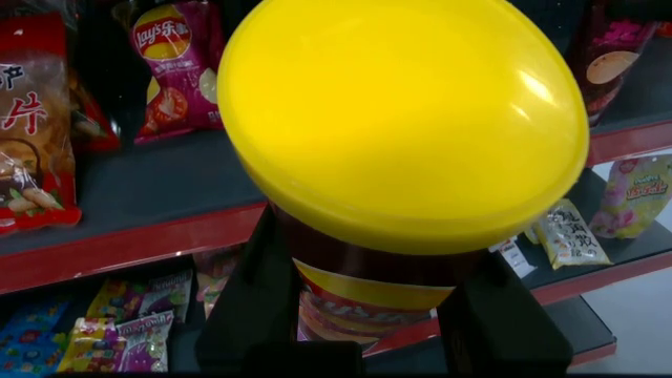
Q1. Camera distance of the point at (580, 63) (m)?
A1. That's 0.399 meters.

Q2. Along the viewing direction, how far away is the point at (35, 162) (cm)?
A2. 36.4 centimeters from the camera.

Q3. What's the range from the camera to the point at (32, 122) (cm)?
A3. Close to 37.7 centimeters.

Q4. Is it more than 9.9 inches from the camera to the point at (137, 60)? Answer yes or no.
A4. Yes

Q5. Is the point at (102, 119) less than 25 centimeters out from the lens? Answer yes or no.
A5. No

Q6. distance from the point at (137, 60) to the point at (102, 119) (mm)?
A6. They're about 111 millimeters apart.

